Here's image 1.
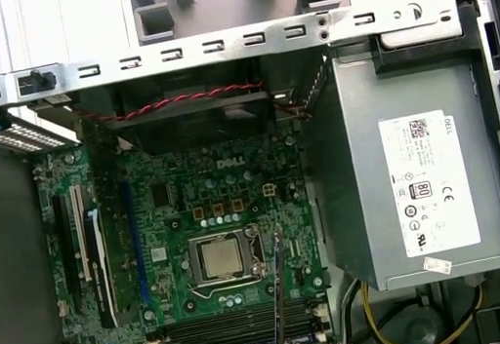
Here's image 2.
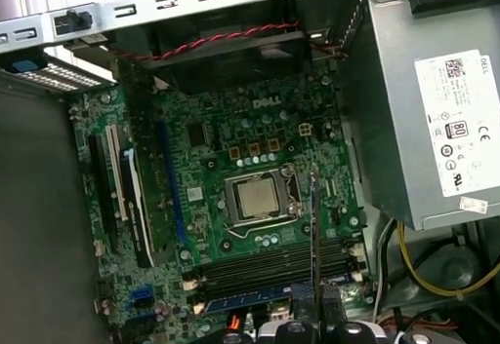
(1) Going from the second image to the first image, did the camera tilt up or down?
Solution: Up.
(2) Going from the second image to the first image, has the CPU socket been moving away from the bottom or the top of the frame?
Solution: The top.
